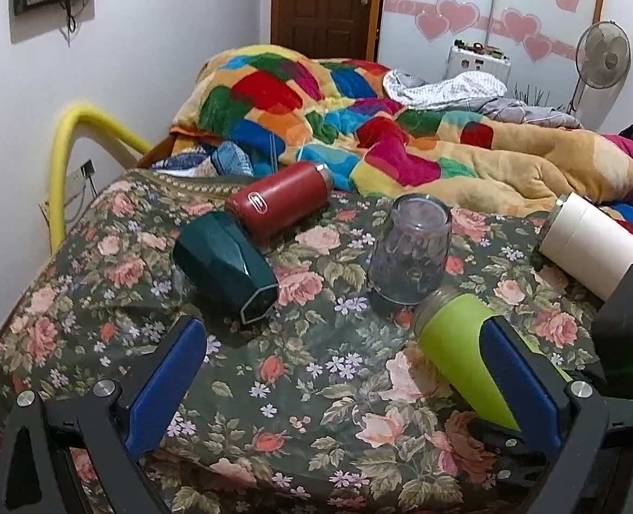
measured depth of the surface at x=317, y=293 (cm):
31
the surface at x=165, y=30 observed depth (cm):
123
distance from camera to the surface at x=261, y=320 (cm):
28
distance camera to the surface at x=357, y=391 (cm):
24
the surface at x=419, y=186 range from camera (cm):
55
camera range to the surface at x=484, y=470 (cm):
18
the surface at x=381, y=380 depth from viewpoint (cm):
24
